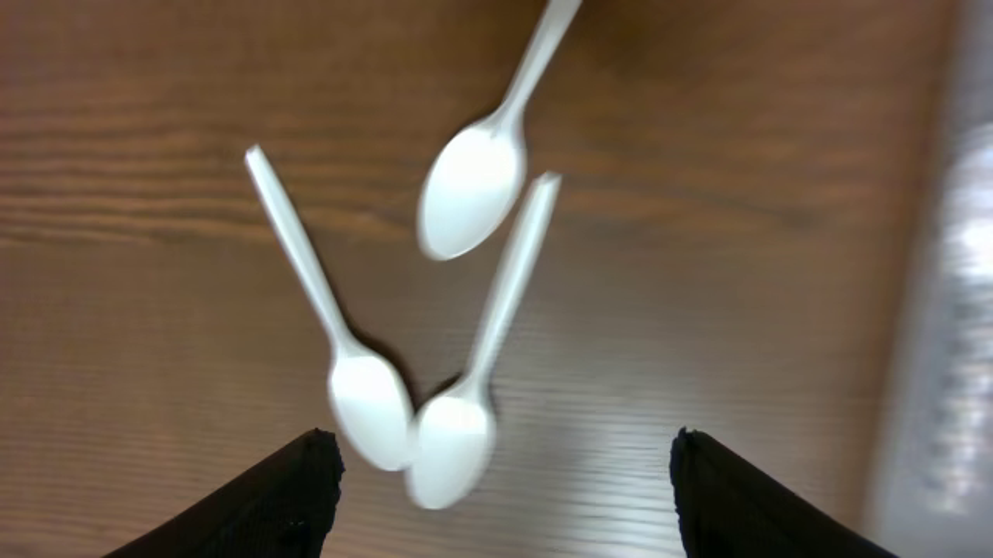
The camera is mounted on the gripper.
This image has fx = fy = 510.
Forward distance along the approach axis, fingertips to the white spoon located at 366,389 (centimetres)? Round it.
roughly 12 cm

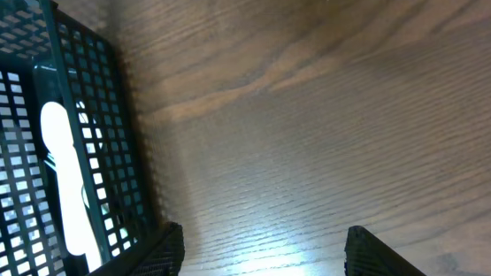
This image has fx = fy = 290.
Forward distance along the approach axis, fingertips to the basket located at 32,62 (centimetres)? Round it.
roughly 23 cm

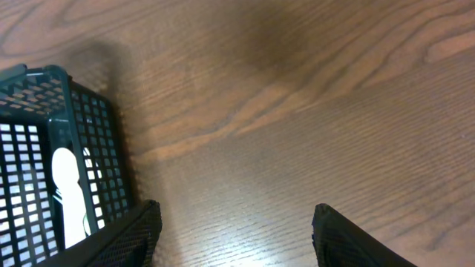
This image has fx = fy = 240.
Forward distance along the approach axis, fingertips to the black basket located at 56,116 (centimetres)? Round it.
roughly 23 cm

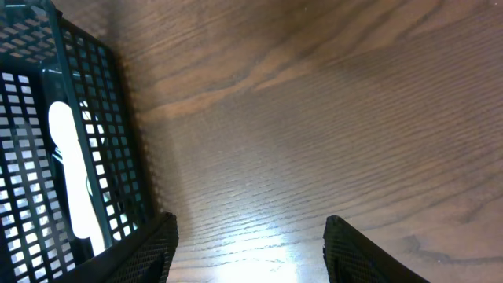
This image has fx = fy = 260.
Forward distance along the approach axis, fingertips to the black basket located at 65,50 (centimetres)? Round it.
roughly 15 cm

